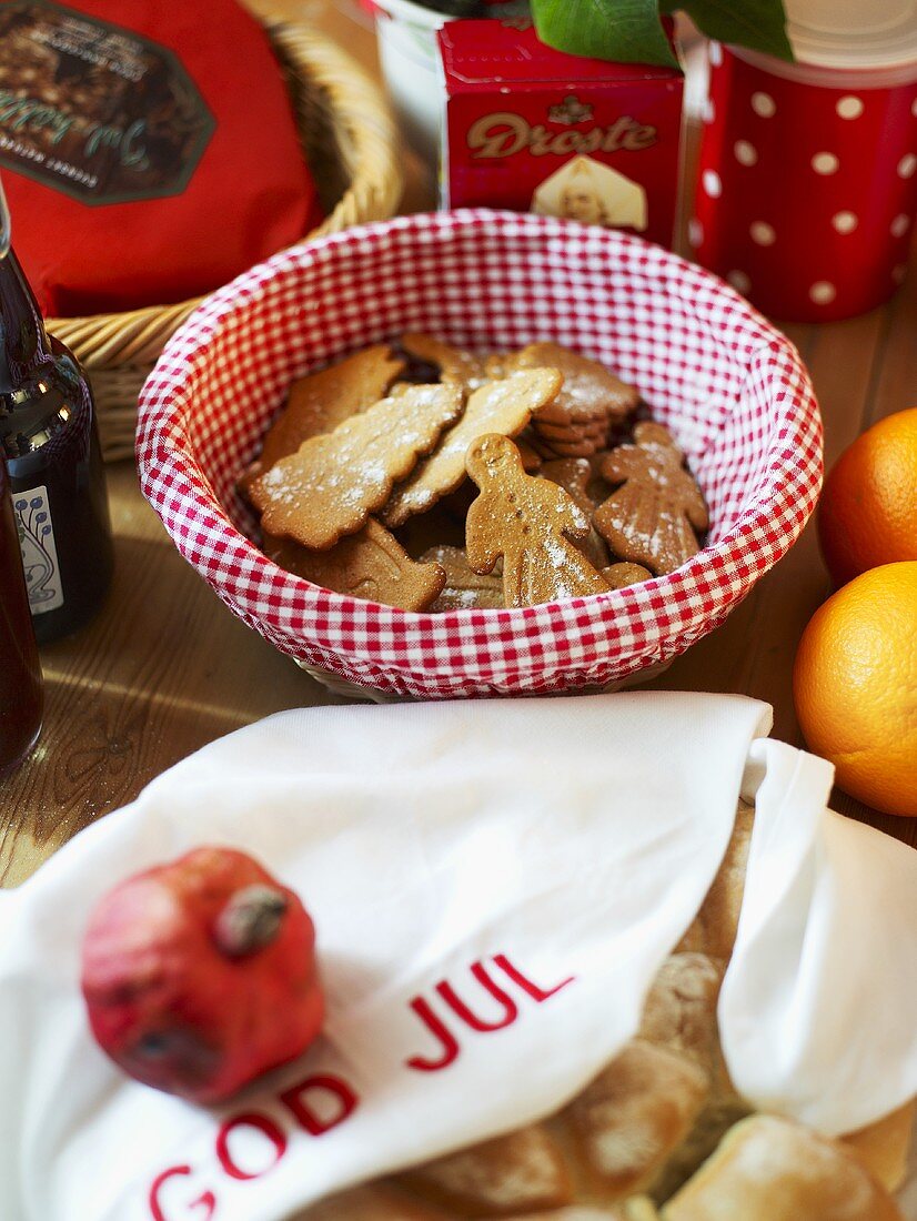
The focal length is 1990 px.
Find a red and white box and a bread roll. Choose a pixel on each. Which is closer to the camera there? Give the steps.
Red and white box: at (558, 130), depth ≈ 81.0 cm
Bread roll: at (636, 1116), depth ≈ 58.9 cm
Depths: 58.9 < 81.0
Answer: bread roll
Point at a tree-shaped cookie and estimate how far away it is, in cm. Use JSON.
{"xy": [353, 466], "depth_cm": 74.2}
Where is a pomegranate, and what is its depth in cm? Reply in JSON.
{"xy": [202, 975], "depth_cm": 55.2}
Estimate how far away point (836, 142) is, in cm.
83.4
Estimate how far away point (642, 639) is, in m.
0.654
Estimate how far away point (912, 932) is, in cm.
64.1
